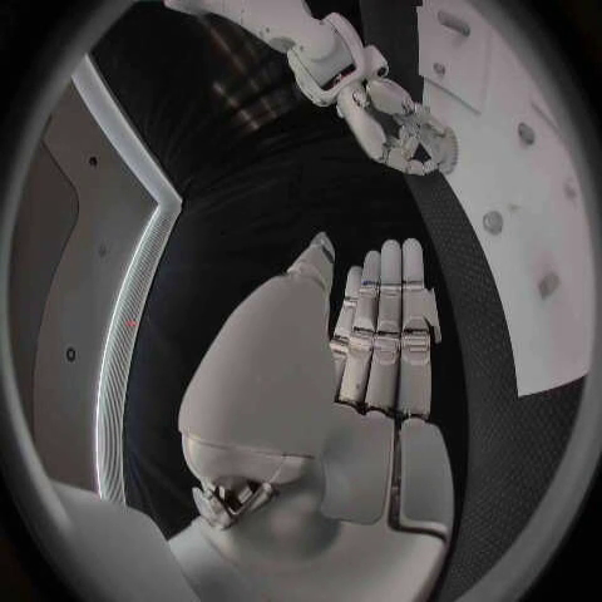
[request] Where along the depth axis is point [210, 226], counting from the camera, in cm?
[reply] I'd say 116.7 cm.
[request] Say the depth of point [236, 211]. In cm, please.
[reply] Maybe 111.6 cm.
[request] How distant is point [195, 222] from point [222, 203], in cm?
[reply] Straight line: 32.0 cm.
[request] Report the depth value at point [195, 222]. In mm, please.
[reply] 1270 mm, roughly.
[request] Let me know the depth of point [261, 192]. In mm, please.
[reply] Depth: 1093 mm.
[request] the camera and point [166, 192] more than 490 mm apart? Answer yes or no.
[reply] Yes.
